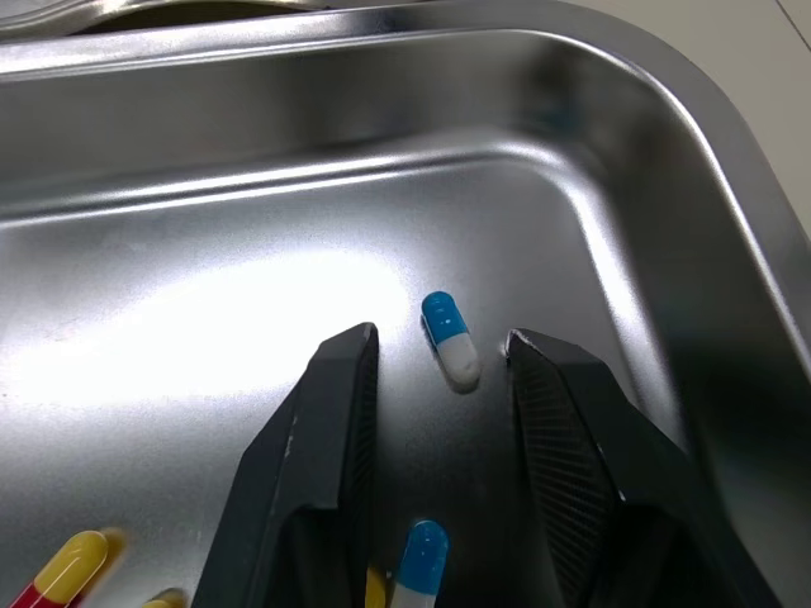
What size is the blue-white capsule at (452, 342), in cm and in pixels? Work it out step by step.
Actual span: about 2.1 cm
Edges: (432, 293), (470, 387)
Span in the image = sqrt((470 - 432)^2 + (387 - 293)^2) = 101 px
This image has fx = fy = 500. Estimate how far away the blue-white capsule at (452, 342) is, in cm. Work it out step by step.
Distance = focal length * actual span / span in the image = 500 * 2.1 / 101 = 10.4 cm
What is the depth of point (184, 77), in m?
0.099
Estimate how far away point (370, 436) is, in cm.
7.8
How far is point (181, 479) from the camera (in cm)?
9.3
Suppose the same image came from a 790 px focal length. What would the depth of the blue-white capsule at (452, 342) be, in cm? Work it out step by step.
Distance = focal length * actual span / span in the image = 790 * 2.1 / 101 = 16.4 cm
